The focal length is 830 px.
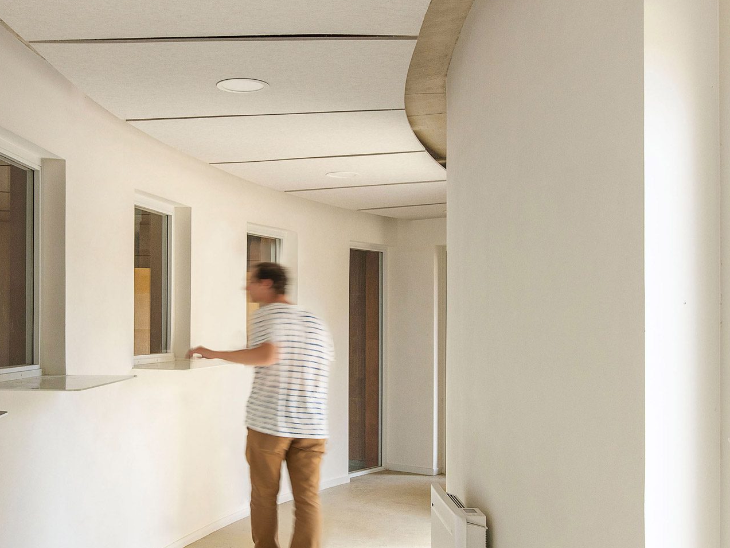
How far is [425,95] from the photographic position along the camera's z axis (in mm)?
3556

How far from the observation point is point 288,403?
4.24 meters

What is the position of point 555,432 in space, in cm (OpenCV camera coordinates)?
(43, 36, 187)

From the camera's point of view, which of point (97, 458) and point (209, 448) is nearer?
point (97, 458)

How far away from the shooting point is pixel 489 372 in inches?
98.1

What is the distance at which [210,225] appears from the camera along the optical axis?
536 cm

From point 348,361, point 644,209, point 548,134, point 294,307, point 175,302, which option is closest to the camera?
point 644,209

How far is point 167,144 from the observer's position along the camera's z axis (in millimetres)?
4625

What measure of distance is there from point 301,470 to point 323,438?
20 cm

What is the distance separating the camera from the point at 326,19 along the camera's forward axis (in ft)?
8.48

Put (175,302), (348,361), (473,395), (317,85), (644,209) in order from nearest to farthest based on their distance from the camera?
(644,209) < (473,395) < (317,85) < (175,302) < (348,361)

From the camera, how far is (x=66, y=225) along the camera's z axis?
11.8 feet

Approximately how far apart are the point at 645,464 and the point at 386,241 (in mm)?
6272

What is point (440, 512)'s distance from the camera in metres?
2.74

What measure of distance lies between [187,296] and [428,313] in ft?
9.40

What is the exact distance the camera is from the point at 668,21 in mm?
1474

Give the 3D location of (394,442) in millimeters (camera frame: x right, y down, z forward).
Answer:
(271, 1546, 7599)

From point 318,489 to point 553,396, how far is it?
8.69 feet

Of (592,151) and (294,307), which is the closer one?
(592,151)

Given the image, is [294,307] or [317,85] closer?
[317,85]

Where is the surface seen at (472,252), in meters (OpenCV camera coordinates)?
(0.35, -0.07, 2.75)

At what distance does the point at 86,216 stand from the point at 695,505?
3061 millimetres

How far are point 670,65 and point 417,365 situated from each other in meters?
6.12
